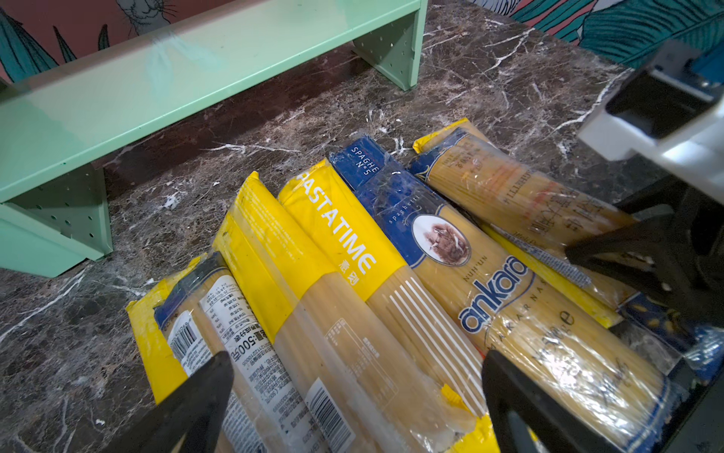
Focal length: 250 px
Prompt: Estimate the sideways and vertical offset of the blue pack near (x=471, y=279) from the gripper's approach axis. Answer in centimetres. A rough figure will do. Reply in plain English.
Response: To center the blue pack near (x=471, y=279) on the tool axis, the gripper moves 10 cm right and 5 cm down.

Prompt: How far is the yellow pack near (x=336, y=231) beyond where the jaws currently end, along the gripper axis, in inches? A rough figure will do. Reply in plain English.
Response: Projected onto the approach axis, the distance from the fingertips to the yellow pack near (x=336, y=231) comes to 6 in.

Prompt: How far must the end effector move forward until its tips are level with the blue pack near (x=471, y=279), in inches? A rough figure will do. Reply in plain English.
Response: Moving straight along its axis, the tool tip reaches the level of the blue pack near (x=471, y=279) after 4 in.

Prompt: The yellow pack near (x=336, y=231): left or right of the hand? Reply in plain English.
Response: Relative to the end effector, the yellow pack near (x=336, y=231) falls on the left.

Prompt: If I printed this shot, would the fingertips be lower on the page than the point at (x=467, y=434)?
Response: No.

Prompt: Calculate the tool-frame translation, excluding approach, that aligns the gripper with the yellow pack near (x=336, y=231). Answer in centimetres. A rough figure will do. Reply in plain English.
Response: The sideways and vertical offset from the gripper's axis to the yellow pack near (x=336, y=231) is 1 cm left and 3 cm down.

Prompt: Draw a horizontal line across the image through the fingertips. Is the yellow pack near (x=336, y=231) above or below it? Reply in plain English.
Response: The yellow pack near (x=336, y=231) appears above the fingertips in the image.

